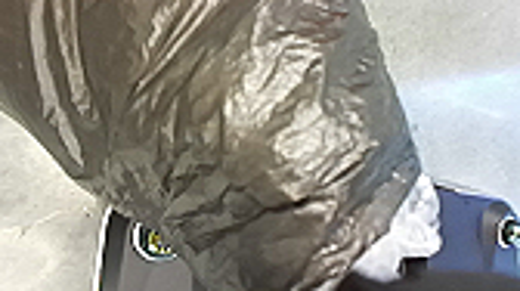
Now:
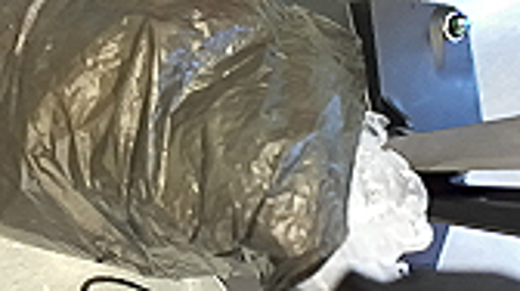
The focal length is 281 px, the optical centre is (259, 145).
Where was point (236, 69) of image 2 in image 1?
out of view
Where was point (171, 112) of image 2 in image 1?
out of view
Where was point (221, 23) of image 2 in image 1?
out of view
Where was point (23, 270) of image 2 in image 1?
out of view
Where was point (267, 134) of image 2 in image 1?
out of view
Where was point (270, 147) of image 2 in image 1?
out of view
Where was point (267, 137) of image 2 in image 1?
out of view
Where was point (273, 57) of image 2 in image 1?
out of view
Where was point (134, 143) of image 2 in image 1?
out of view
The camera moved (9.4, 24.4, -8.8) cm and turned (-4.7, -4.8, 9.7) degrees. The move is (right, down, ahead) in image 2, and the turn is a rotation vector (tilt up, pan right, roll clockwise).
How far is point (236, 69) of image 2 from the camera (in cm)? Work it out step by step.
In image 1: out of view, so can't triangulate
Estimated depth ≈ 14.0 cm
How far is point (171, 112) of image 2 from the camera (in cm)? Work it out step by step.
In image 1: out of view, so can't triangulate
Estimated depth ≈ 13.2 cm
